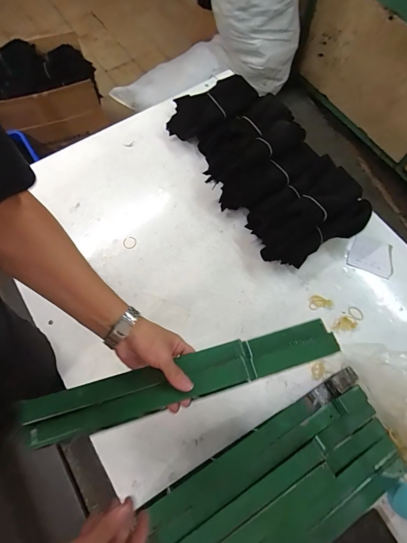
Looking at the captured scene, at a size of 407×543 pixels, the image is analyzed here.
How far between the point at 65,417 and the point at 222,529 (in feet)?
0.978

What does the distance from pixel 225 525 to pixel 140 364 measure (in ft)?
0.950

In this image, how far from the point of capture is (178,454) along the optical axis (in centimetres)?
62.1

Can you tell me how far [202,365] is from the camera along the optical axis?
19.18 inches

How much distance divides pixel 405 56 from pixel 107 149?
1165 millimetres

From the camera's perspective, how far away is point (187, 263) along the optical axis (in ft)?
2.575

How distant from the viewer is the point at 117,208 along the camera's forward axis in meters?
0.850

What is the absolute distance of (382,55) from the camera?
1.302m

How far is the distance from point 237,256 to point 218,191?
7.01 inches

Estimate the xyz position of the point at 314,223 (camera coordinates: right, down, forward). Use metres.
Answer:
(0.245, -0.107, 0.710)

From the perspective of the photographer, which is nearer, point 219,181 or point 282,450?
point 282,450

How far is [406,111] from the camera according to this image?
1377 mm

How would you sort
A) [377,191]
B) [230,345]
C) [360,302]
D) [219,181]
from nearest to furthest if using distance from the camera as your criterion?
1. [230,345]
2. [360,302]
3. [219,181]
4. [377,191]

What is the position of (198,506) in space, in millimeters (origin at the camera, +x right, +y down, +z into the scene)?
(-8, 379, 517)

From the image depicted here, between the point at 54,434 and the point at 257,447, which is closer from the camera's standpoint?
the point at 54,434

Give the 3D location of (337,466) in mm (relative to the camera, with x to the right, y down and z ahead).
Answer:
(234, 340, 560)

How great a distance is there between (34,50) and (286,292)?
5.480 ft

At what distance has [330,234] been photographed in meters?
0.728

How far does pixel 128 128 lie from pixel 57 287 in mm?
670

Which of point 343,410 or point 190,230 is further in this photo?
point 190,230

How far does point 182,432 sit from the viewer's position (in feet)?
2.082

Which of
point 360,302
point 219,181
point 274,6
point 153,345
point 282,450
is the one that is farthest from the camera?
point 274,6

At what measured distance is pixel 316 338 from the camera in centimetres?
50.4
